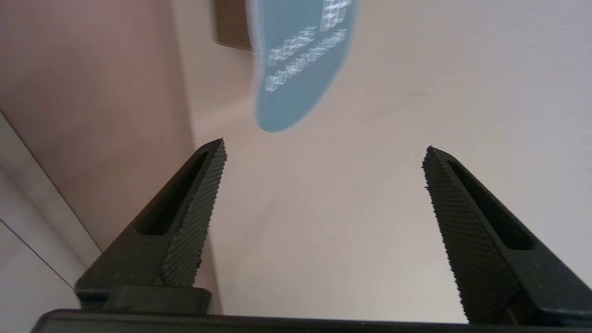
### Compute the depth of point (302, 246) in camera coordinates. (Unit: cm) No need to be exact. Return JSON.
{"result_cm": 35}

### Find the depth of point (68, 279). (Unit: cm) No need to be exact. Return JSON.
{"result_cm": 53}

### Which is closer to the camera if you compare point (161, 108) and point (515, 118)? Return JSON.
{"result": "point (515, 118)"}

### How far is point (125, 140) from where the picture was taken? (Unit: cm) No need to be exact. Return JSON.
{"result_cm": 39}

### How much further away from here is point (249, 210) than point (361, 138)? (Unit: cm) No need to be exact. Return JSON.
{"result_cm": 9}

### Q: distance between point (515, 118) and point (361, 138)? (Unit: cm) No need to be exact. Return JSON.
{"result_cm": 10}

